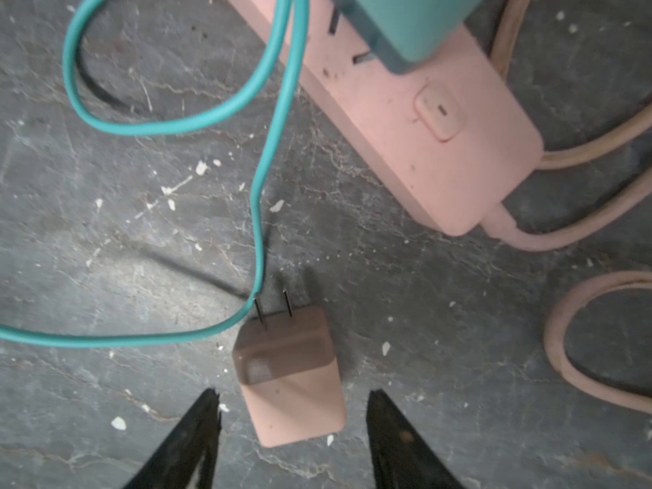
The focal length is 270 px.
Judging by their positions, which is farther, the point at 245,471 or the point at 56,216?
the point at 245,471

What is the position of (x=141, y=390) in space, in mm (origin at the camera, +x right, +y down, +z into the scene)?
(-95, 70, 131)

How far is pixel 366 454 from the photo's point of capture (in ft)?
0.503

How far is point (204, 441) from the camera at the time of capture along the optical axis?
68mm

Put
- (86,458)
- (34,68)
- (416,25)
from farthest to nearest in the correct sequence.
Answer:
(86,458), (34,68), (416,25)

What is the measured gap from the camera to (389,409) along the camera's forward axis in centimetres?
8.2

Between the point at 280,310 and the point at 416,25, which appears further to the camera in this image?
the point at 280,310

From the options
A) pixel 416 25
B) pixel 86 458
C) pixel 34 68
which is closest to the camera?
pixel 416 25

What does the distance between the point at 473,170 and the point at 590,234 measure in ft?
0.280

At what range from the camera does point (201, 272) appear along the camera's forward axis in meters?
0.124

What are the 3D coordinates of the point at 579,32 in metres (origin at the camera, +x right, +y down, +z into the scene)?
(0.103, -0.081, 0.126)

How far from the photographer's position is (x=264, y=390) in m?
0.108

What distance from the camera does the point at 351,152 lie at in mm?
122

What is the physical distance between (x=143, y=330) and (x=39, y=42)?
121 mm

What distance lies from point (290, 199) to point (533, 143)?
90 mm

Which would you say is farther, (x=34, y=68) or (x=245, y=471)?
(x=245, y=471)

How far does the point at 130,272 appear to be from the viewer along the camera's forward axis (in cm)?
12.0

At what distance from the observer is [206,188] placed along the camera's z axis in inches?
4.62

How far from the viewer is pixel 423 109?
9.4 centimetres

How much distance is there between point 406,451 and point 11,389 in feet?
0.617

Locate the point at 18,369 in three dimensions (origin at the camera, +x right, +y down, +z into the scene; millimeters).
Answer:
(-154, 58, 121)

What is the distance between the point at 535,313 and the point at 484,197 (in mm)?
80

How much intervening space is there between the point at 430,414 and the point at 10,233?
221mm
